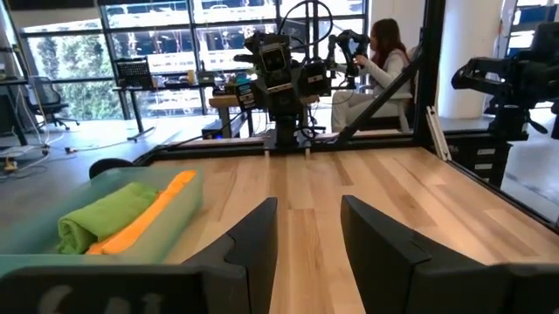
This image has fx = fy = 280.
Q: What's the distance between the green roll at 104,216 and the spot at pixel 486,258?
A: Approximately 0.5 meters
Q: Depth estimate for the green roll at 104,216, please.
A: Approximately 0.4 meters
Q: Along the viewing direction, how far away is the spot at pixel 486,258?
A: Approximately 0.3 meters
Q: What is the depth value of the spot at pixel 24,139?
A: Approximately 3.5 meters
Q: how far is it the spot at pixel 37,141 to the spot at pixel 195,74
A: Approximately 2.3 meters
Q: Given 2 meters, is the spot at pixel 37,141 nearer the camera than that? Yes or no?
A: No
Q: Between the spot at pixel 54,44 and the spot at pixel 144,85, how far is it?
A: Approximately 1.5 meters
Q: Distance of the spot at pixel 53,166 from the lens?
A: Approximately 3.1 meters
